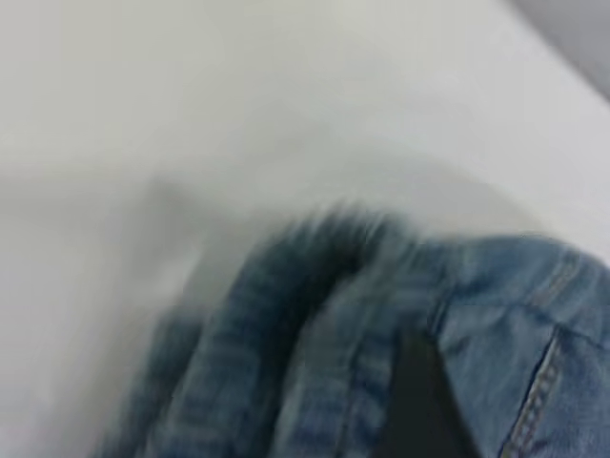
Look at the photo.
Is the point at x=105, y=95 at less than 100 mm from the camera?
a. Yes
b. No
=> b
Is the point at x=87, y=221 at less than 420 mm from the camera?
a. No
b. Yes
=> b
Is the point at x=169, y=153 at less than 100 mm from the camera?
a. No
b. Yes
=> a
